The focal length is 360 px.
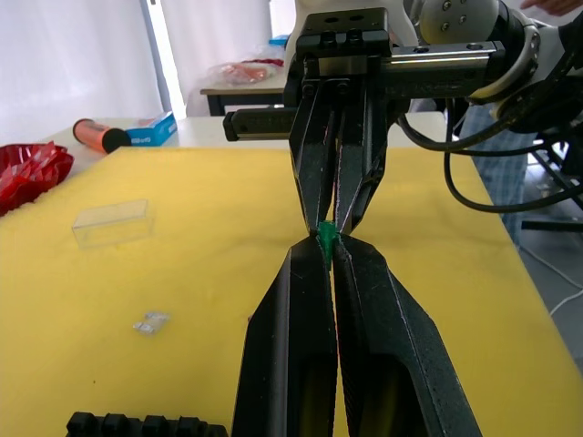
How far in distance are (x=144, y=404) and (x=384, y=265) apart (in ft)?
0.58

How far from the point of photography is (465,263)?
0.27m

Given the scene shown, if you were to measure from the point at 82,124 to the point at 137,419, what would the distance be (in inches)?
25.16

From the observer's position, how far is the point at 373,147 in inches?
4.97

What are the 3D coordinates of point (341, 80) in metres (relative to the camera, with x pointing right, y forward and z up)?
(0.021, 0.146, 0.055)

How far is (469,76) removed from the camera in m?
0.14

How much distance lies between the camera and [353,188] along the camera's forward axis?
4.35 inches

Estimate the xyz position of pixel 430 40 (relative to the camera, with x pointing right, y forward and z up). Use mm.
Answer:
(93, 233, 114)

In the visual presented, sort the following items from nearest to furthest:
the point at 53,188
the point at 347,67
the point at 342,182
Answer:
1. the point at 342,182
2. the point at 347,67
3. the point at 53,188

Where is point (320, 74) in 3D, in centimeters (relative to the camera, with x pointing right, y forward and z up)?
(1.3, 15.0, 5.9)

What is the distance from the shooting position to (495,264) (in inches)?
10.52

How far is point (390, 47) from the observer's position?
143mm

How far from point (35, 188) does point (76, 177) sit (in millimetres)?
60

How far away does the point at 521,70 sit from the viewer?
9.87 inches

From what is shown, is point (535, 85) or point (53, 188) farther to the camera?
point (53, 188)

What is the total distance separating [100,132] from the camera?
1.995 feet

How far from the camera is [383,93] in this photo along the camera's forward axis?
0.15 m

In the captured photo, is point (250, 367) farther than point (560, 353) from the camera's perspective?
No

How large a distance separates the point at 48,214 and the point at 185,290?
0.795ft

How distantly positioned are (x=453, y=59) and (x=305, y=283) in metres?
0.12

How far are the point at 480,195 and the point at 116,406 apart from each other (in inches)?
13.66

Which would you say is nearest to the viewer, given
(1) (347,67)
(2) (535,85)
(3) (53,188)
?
(1) (347,67)

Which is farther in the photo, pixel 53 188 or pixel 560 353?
pixel 53 188
